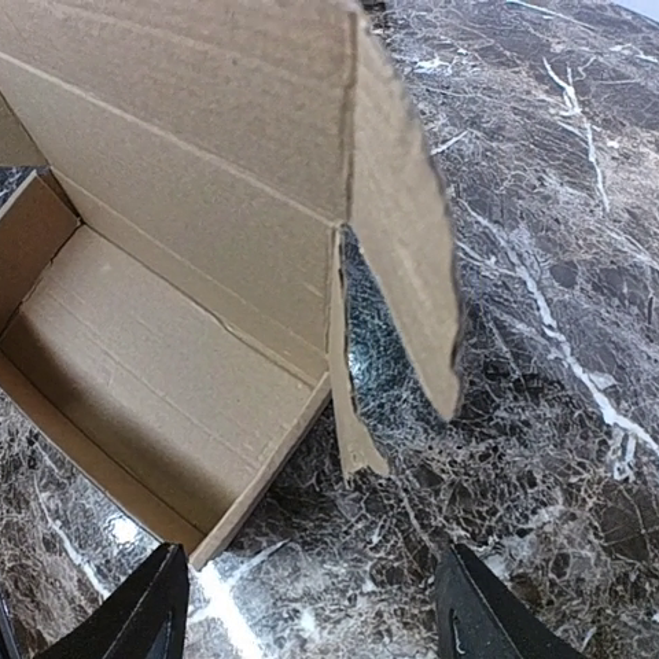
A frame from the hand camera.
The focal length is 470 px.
What distance is the box @ column 150, row 295 from the robot's fingertips, in millimeters? Leave out the unit.
186
